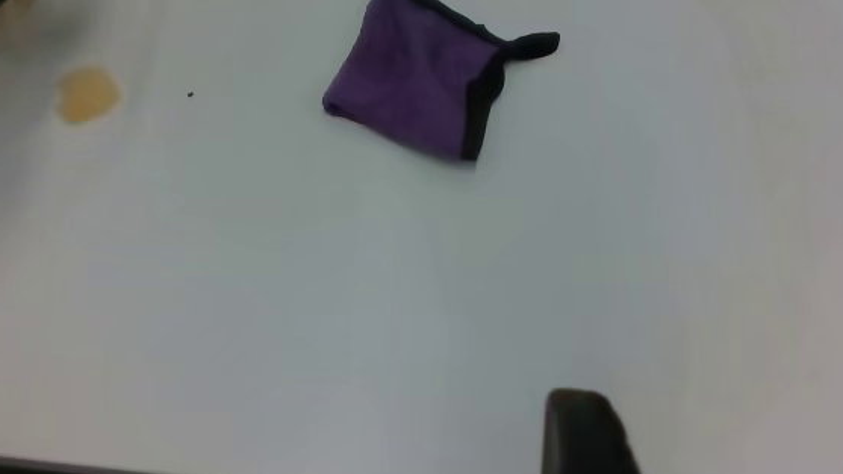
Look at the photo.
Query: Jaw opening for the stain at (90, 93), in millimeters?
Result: 37 millimeters.
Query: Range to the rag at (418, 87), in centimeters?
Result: 59.4 centimeters.
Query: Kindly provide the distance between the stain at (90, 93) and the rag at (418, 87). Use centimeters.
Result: 21.2 centimeters.
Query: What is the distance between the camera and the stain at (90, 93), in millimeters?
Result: 597 millimeters.
